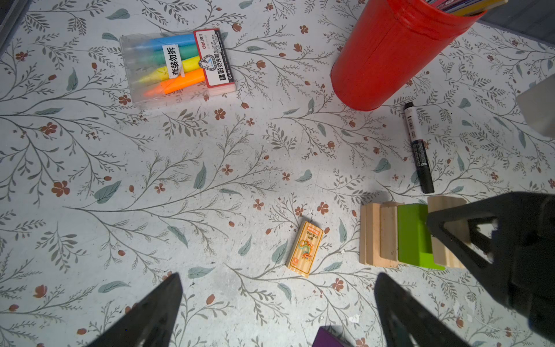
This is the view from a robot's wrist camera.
[INFO] distance camera to the spot at (275,257) (centimeters): 25.8
[INFO] measured distance the spot at (361,30) to the spot at (253,87) (centimeters): 16.2
[INFO] estimated depth of the spot at (253,87) (centimeters): 30.6
[INFO] range to the spot at (244,217) (centimeters): 26.2
[INFO] the spot at (486,328) → the spot at (275,257) length (centimeters): 32.5
[INFO] deeper object, the spot at (456,166) vs the spot at (361,30): spot at (456,166)
[INFO] distance the spot at (274,113) to the spot at (244,217) (centimeters): 15.2
[INFO] depth to the spot at (274,113) (centimeters): 30.2
